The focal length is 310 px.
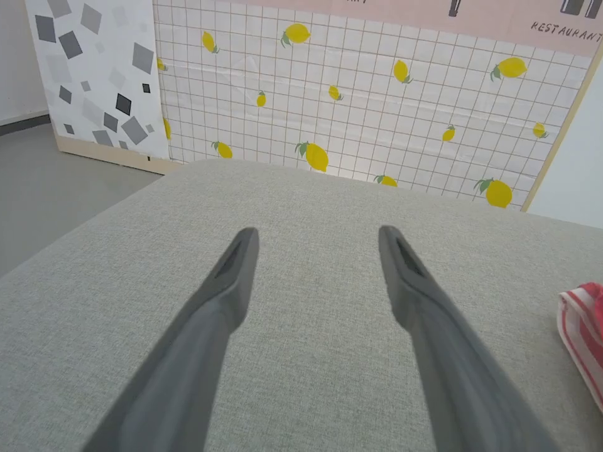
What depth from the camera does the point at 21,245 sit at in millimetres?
875

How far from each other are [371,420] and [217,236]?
229 mm

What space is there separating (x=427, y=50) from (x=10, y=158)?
1.701m

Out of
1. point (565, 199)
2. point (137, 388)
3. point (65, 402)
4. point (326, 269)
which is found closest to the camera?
point (137, 388)

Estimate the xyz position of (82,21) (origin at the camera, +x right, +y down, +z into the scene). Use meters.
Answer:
(-0.746, -0.699, 0.993)

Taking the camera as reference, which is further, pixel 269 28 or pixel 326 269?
pixel 269 28

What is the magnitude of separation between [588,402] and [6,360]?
42.2 centimetres

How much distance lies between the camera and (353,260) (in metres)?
0.320

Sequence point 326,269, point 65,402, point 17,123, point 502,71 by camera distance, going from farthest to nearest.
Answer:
point 17,123 > point 502,71 > point 326,269 > point 65,402

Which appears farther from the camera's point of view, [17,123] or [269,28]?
[17,123]

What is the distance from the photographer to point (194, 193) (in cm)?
43.0

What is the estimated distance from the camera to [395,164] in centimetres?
97.8

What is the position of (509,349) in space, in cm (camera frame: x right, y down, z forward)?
(16.8, 10.0, 24.2)

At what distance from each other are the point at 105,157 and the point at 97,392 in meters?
1.359

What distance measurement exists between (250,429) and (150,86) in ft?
3.859

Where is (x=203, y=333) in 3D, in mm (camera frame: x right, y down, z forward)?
(-22, 24, 71)

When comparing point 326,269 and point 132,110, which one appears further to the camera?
point 132,110

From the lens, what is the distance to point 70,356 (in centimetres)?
22.0

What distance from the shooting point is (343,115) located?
0.941m

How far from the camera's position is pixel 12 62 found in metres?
1.386

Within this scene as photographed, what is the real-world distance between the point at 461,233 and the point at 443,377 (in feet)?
1.191

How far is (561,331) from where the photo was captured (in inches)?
9.83

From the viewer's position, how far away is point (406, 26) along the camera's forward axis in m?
0.784
